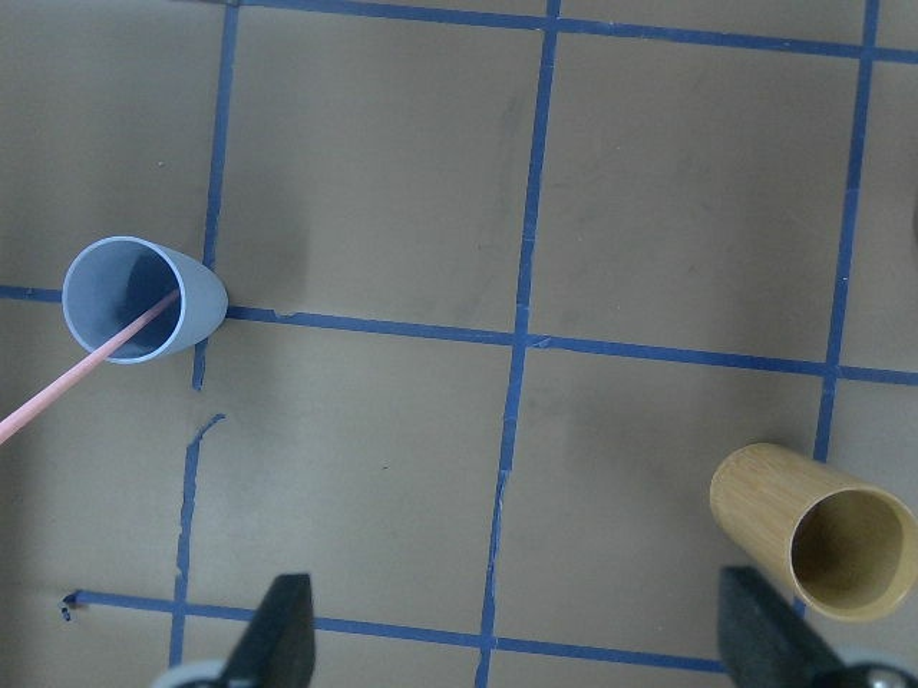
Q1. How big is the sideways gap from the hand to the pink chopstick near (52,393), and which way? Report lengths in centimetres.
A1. 24.5 to the left

